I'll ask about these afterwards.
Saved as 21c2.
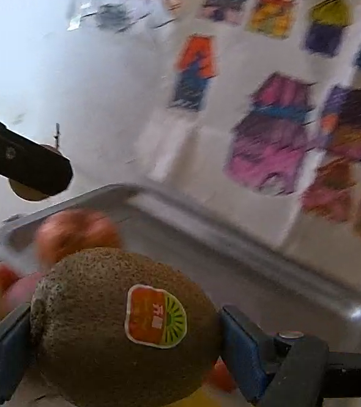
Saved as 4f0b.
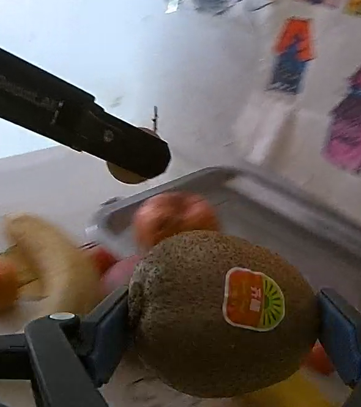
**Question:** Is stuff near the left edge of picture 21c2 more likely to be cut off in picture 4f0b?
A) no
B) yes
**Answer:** A

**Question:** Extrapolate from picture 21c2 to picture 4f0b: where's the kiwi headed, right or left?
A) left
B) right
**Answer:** B

